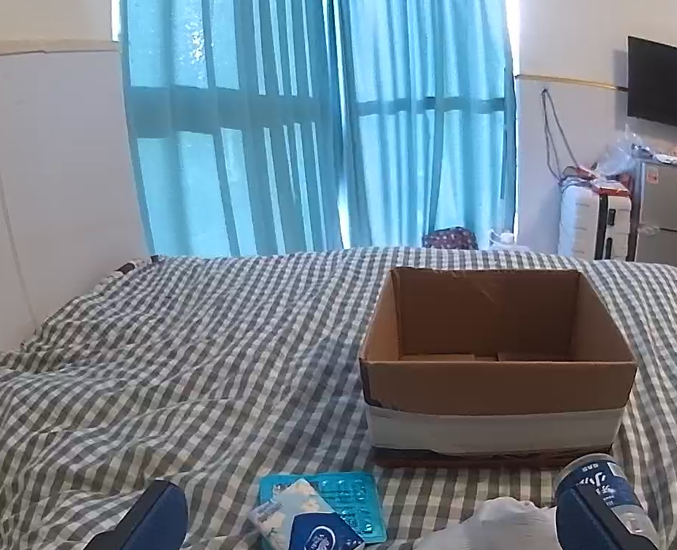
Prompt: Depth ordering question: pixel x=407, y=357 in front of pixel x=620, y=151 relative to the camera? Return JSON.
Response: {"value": true}

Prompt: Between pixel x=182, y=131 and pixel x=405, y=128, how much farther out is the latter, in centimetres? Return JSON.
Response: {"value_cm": 120}

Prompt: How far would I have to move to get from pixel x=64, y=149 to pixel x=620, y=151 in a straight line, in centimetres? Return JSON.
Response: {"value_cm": 211}

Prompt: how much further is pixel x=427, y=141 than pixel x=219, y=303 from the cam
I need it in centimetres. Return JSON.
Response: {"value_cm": 166}

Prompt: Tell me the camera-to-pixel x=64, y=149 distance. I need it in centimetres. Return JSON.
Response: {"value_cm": 68}

